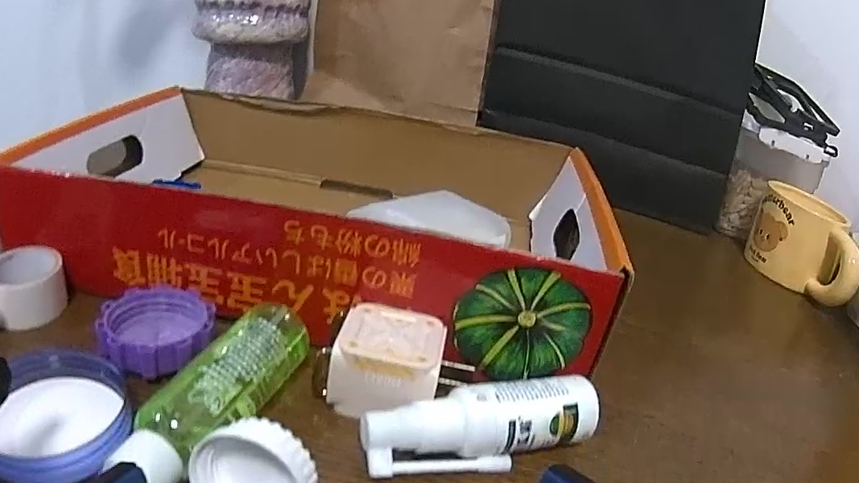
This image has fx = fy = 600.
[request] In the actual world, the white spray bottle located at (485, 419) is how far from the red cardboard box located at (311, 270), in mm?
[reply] Just about 101 millimetres.
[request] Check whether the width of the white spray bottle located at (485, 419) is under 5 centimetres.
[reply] yep
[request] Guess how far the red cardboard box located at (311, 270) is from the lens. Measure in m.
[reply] Close to 0.265 metres.
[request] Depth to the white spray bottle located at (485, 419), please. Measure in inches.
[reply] Estimated at 8.7 inches.
